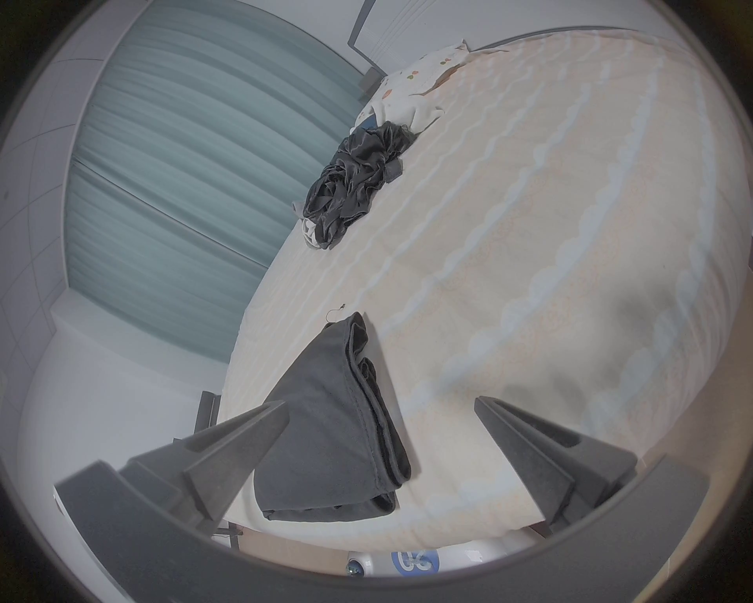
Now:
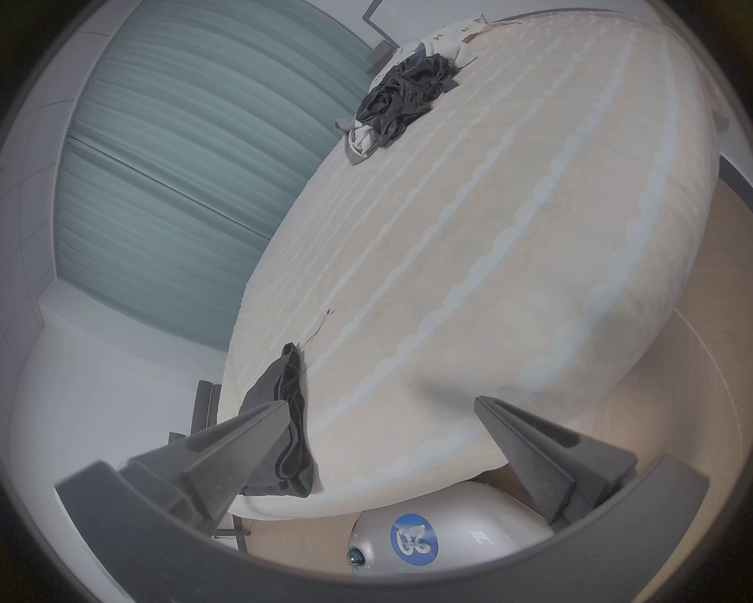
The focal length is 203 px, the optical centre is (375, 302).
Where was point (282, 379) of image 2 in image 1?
hidden
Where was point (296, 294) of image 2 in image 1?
[260, 376]
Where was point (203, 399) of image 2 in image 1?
[205, 408]
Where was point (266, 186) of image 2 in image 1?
[261, 217]
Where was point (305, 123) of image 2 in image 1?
[297, 156]
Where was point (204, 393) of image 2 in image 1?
[206, 403]
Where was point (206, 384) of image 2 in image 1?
[209, 395]
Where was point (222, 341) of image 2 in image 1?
[224, 355]
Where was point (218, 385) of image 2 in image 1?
[219, 396]
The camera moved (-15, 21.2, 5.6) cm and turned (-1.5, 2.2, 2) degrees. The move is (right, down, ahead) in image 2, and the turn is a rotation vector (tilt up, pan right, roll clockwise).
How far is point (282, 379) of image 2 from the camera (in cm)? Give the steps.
In image 1: hidden, so can't triangulate
Estimated depth: about 24.4 cm
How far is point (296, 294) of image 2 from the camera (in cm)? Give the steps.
In image 1: (260, 376)
Lens distortion: too large to triangulate
Estimated depth: about 41.4 cm
